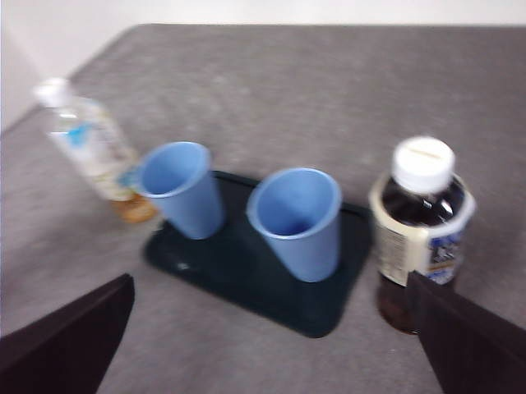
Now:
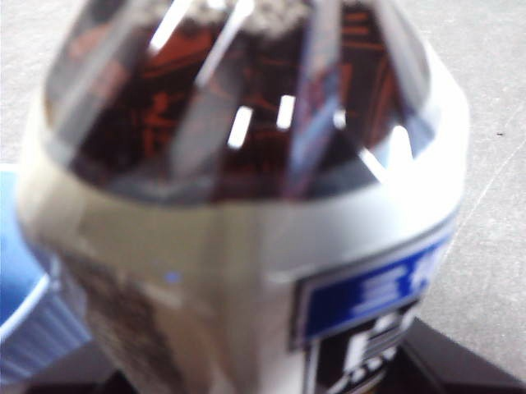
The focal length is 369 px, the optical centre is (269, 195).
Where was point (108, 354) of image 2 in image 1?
on the gripper
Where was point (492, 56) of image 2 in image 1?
out of view
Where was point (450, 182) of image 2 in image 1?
out of view
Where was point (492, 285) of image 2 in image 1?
out of view
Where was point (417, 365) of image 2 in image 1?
on the gripper
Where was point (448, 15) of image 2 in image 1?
out of view
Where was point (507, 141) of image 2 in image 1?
out of view
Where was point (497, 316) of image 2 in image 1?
out of view
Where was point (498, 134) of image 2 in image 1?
out of view
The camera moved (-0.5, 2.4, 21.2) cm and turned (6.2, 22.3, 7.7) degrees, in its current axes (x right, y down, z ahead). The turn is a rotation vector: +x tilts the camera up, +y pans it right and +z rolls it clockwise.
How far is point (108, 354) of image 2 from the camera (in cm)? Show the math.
In image 1: it moves with the camera, so can't triangulate
Depth by eye ≈ 7.6 cm
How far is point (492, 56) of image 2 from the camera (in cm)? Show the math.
In image 1: out of view, so can't triangulate
Depth by eye ≈ 39.2 cm
